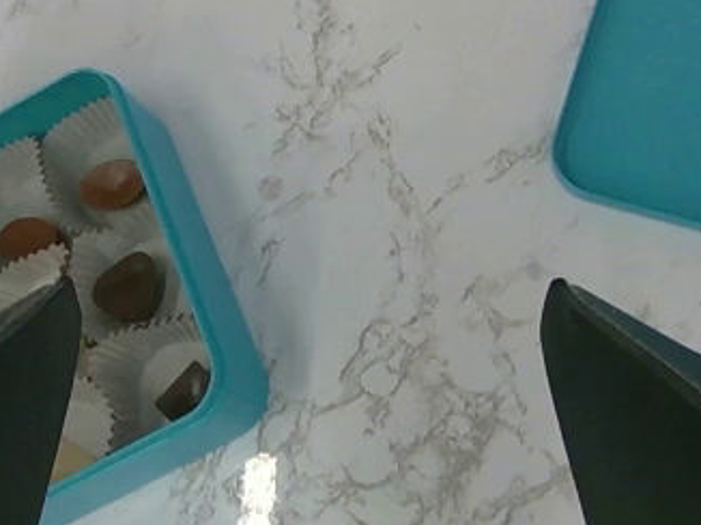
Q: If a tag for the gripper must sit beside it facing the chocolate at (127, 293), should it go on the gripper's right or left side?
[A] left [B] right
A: A
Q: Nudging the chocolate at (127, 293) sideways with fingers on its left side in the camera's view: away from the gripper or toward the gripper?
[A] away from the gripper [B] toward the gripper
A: B
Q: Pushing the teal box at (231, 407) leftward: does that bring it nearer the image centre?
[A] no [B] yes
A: A
